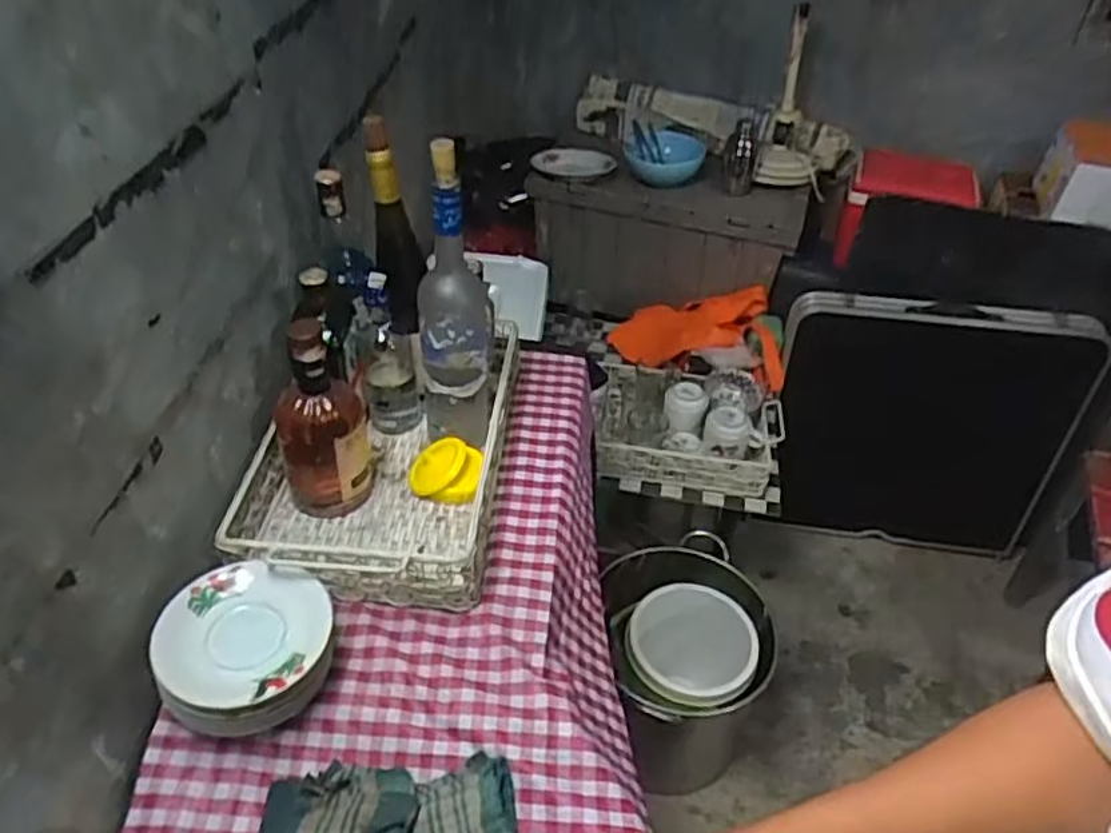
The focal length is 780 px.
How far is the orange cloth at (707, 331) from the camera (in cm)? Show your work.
Edge pixels: (607, 339), (767, 306)
Physical size ≈ 35.6 cm
Apparent size = √((767 - 607)² + (339 - 306)²) = 163 px
Depth = focal length · physical size / apparent size = 780 · 35.6 / 163 = 170.4 cm
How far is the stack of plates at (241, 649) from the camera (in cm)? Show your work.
Edge pixels: (149, 648), (335, 648)
Physical size ≈ 17.0 cm
Apparent size = 335 - 149 = 186 px
Depth = focal length · physical size / apparent size = 780 · 17.0 / 186 = 71.3 cm
